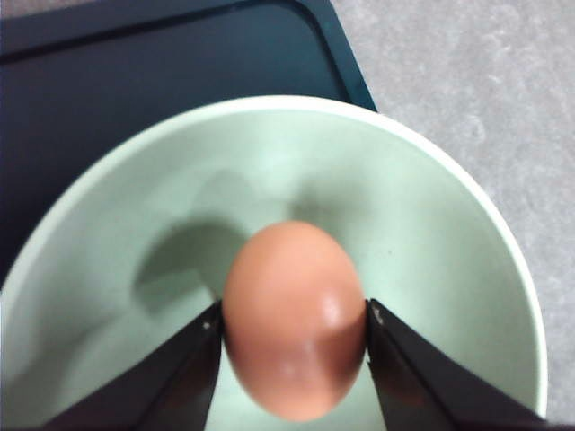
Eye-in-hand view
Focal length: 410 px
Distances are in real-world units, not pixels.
[request] How far would I have to move to get from the spot at pixel column 13, row 99 to the spot at pixel column 101, row 286 in a straight line? Use a full sentence.
[reply] The 3D distance between the spot at pixel column 13, row 99 and the spot at pixel column 101, row 286 comes to 8.1 cm.
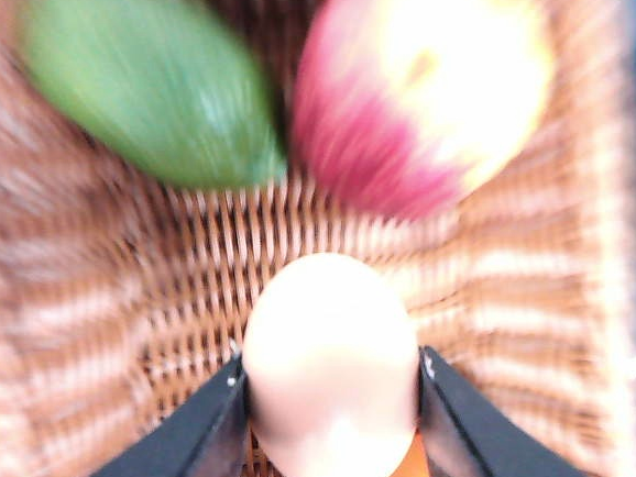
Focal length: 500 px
[request] How far would I have to move to get from the spot at pixel column 35, row 374 to the spot at pixel column 434, row 60 in a straight line? Use a full sentence.
[reply] The 3D distance between the spot at pixel column 35, row 374 and the spot at pixel column 434, row 60 comes to 14.3 cm.
